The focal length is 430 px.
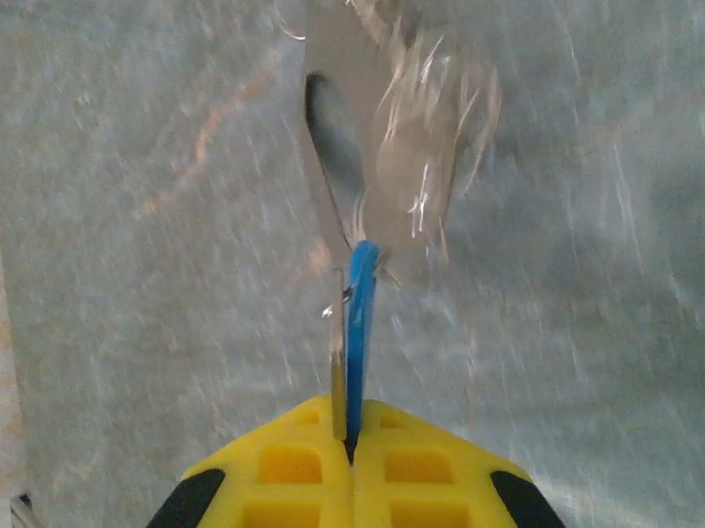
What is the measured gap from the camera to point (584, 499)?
5.84 inches

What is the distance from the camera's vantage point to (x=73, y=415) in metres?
0.441

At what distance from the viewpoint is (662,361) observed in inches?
5.14

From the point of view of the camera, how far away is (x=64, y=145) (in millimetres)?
383

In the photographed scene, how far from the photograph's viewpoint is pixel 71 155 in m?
0.377

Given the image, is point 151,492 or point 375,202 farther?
point 151,492

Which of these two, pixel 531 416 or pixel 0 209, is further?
pixel 0 209

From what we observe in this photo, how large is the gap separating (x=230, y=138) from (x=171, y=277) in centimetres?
11.2

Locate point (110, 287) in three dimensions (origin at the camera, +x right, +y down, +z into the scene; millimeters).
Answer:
(-205, 23, 355)

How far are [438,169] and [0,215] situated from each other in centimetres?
58.3

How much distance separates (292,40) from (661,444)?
221 mm

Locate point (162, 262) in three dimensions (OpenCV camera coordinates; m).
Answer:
(-0.136, 0.001, 0.301)

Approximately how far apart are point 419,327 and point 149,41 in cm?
26.1

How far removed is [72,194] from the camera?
0.384 m

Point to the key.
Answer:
[360,309]

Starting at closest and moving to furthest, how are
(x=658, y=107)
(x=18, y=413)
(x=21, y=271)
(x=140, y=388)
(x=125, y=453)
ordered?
(x=658, y=107), (x=140, y=388), (x=125, y=453), (x=21, y=271), (x=18, y=413)

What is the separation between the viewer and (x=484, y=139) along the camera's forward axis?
0.514ft

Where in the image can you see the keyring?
[408,154]

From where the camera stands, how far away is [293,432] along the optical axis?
0.075 meters
